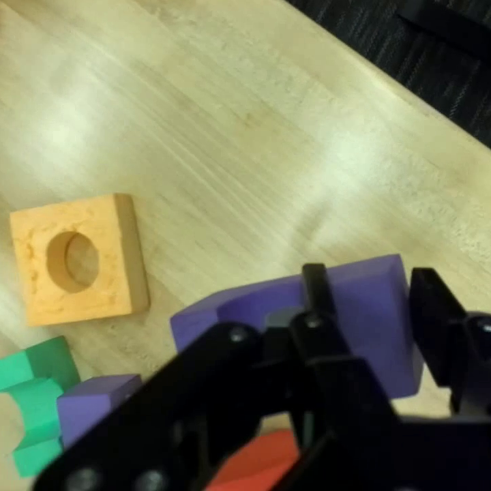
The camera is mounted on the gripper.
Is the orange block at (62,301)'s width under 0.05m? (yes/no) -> No
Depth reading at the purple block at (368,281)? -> 0.153m
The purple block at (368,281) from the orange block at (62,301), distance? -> 0.230m
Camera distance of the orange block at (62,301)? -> 0.313m
